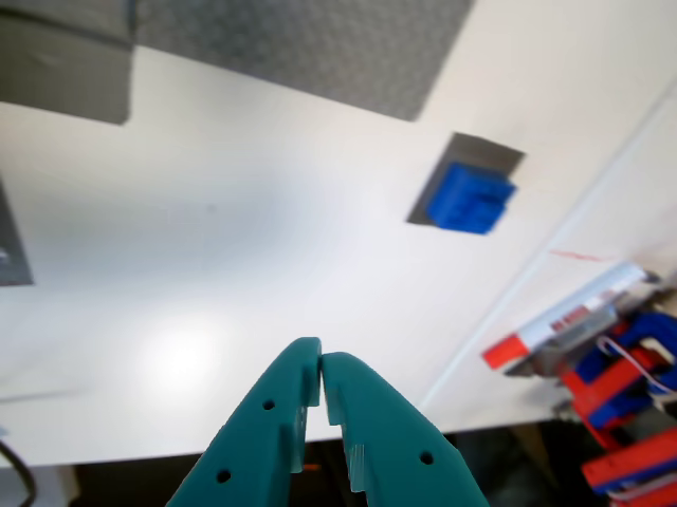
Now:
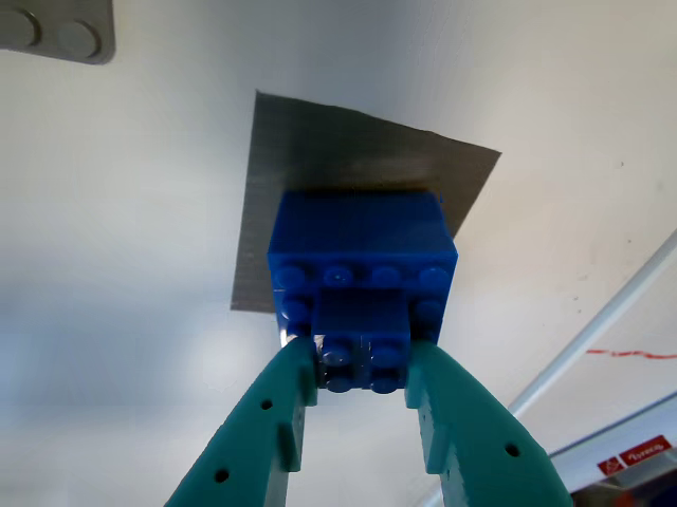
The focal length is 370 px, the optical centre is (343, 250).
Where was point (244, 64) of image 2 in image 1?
[446, 118]
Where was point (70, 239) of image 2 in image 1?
[352, 187]
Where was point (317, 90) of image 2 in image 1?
[467, 127]
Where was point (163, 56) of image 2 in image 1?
[421, 115]
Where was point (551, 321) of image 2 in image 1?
[533, 233]
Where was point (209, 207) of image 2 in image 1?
[411, 173]
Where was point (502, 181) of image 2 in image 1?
[522, 162]
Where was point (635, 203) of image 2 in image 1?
[571, 173]
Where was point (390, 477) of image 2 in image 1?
[434, 347]
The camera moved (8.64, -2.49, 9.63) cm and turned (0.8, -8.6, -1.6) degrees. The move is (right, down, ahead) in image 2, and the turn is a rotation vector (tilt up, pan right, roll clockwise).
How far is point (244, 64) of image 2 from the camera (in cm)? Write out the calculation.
Same point in image 1: (446, 118)
Lens distortion: small
With the camera's turn undone = (446, 118) rotated by (-0.8, 8.6, 1.6) degrees = (512, 120)
Disparity in x = 512 - 244 = 268 px
Pixels from centre = 512 - 343 = 169 px
Depth = (focal length * move right - pixels from centre * move ahead) / disparity = (370 * 8.64 - 169 * 9.63) / 268 = (3196.8 - 1627.47) / 268 = 1569.33 / 268 = 5.9 cm
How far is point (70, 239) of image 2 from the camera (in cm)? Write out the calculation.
Same point in image 1: (352, 187)
Lens distortion: small
With the camera's turn undone = (352, 187) rotated by (-0.8, 8.6, 1.6) degrees = (410, 192)
Disparity in x = 410 - 70 = 340 px
Pixels from centre = 410 - 343 = 67 px
Depth = (focal length * move right - pixels from centre * move ahead) / disparity = (370 * 8.64 - 67 * 9.63) / 340 = (3196.8 - 645.21) / 340 = 2551.59 / 340 = 7.5 cm
